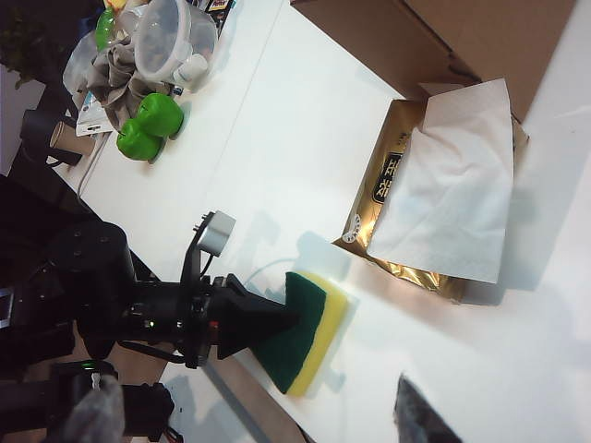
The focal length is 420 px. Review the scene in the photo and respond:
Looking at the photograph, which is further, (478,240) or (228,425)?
(228,425)

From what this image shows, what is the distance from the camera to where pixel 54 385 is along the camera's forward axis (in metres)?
0.44

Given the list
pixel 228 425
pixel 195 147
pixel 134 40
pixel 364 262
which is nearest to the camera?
pixel 364 262

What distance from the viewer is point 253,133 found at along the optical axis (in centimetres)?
60.8

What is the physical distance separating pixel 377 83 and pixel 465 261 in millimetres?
247

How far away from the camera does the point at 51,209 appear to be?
5.778 ft

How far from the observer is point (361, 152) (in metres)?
0.44

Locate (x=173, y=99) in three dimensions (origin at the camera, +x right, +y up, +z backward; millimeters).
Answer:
(-266, 253, -880)

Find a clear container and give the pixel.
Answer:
[174, 41]

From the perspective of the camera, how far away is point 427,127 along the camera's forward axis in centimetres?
30.3

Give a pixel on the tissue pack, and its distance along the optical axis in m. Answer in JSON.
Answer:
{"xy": [435, 203], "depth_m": 0.288}

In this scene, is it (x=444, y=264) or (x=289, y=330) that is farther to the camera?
(x=289, y=330)

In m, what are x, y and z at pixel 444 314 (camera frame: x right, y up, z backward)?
(0.110, -0.072, -0.322)

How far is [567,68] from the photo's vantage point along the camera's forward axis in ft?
1.01

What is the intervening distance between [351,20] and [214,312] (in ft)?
0.85

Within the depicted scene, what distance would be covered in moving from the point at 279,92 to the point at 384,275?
0.33 meters

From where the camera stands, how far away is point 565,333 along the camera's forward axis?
0.859 ft

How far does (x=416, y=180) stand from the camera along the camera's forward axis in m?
0.30

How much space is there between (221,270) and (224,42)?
0.45 m

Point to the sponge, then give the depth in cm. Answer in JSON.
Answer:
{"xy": [314, 333], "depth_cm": 39.7}
